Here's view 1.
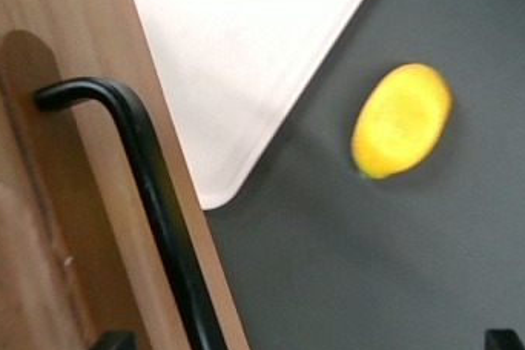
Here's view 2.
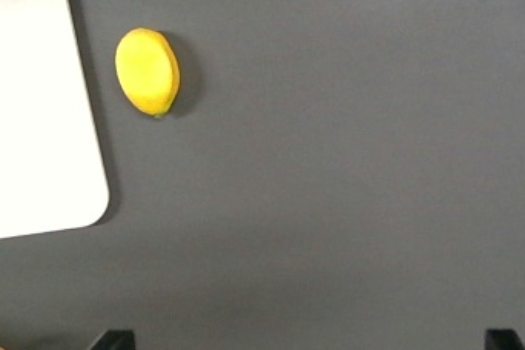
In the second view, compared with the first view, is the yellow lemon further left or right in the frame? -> left
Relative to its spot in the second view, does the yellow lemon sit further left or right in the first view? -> right
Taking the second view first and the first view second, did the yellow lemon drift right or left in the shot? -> right
